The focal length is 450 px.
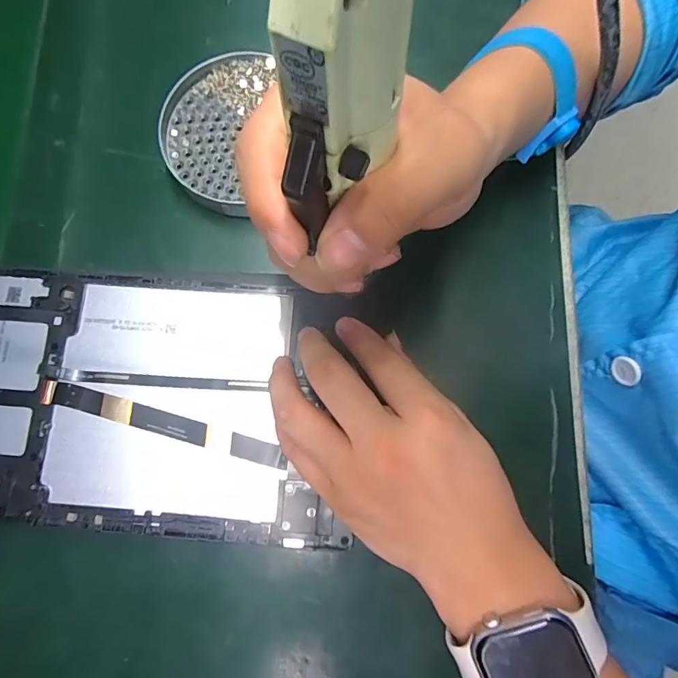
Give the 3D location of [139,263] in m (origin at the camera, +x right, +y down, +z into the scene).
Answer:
(-0.142, -0.053, 0.307)

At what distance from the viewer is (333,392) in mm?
216

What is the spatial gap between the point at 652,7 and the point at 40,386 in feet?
1.341

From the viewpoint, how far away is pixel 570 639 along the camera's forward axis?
7.94 inches

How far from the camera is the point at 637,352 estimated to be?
0.308 m

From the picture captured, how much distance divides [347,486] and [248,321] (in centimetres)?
11.6

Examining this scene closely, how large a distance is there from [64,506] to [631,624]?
0.395m

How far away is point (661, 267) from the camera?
1.138 feet

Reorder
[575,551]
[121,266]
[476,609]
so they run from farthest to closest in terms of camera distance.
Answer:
[121,266] → [575,551] → [476,609]

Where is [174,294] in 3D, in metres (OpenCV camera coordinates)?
(-0.106, -0.028, 0.277)

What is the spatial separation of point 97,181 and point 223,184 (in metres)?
0.095

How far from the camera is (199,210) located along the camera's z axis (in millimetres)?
314

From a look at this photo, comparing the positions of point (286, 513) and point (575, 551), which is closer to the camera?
point (286, 513)

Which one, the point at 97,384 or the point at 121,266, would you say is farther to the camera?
the point at 121,266

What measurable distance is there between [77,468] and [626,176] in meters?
1.467

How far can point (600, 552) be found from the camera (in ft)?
1.057

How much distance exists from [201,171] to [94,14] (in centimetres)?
16.9

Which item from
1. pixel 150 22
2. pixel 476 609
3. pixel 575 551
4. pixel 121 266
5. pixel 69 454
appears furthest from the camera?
pixel 150 22

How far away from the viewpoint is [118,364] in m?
0.264

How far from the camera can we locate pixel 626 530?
32.2cm

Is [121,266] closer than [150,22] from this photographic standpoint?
Yes

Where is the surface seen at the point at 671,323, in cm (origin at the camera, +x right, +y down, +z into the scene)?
(20.3, -0.9, 29.9)

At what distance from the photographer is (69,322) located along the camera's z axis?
267mm
